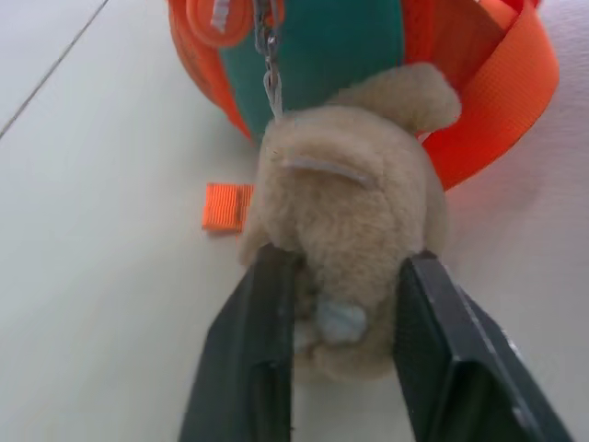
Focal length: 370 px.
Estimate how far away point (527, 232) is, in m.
0.118
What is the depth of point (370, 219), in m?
0.075
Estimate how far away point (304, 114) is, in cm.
9.0
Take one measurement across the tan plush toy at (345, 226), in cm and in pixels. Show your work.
Actual span ≈ 7.7 cm
Edge pixels: (315, 369), (378, 73)
Span in the image = √((378 - 315)² + (369 - 73)²) = 303 px
